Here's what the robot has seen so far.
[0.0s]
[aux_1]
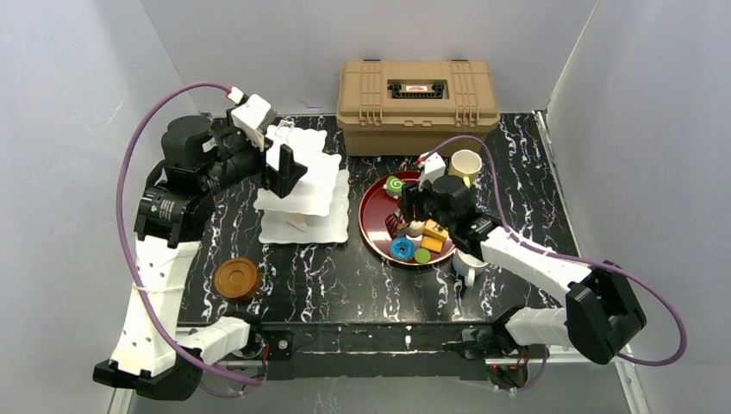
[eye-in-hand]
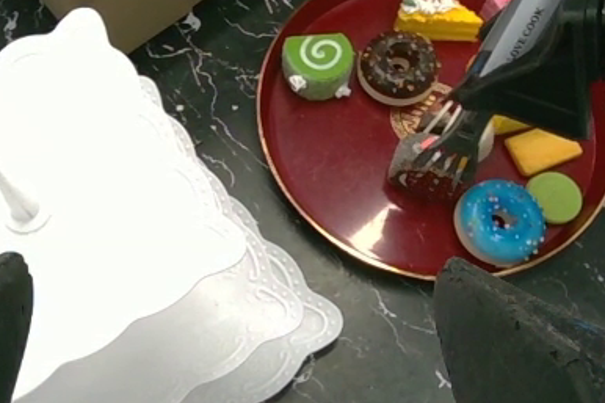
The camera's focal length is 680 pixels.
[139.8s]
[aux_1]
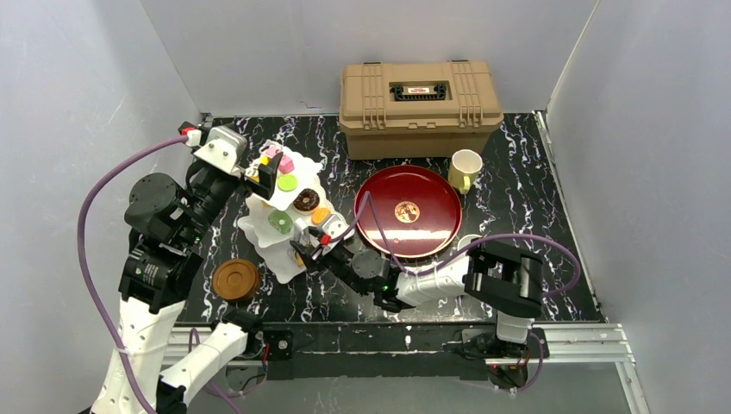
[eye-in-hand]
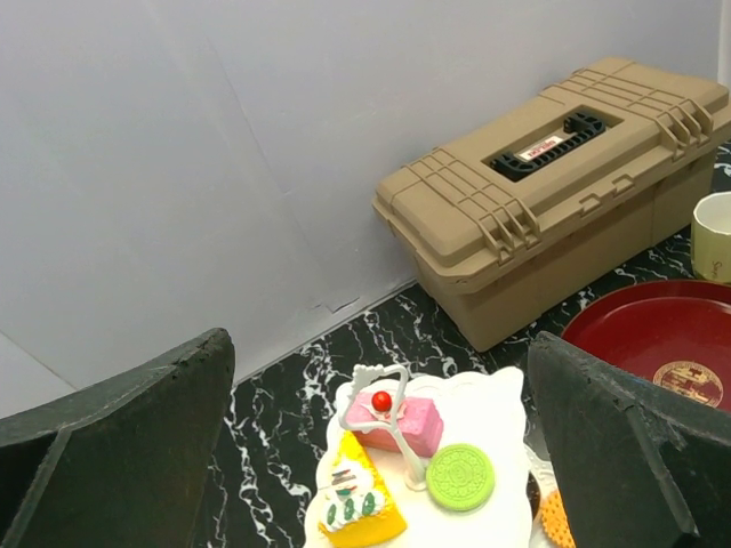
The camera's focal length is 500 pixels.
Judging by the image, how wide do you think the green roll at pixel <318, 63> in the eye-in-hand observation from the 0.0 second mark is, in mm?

Edge to edge, the green roll at pixel <318, 63> in the eye-in-hand observation from the 0.0 second mark spans 59 mm.

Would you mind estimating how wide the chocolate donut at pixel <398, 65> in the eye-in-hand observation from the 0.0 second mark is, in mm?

To fit around the chocolate donut at pixel <398, 65> in the eye-in-hand observation from the 0.0 second mark, the fingers should spread 63 mm.

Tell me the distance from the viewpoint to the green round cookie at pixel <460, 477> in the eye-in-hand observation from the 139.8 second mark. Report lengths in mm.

The green round cookie at pixel <460, 477> in the eye-in-hand observation from the 139.8 second mark sits 313 mm from the camera.

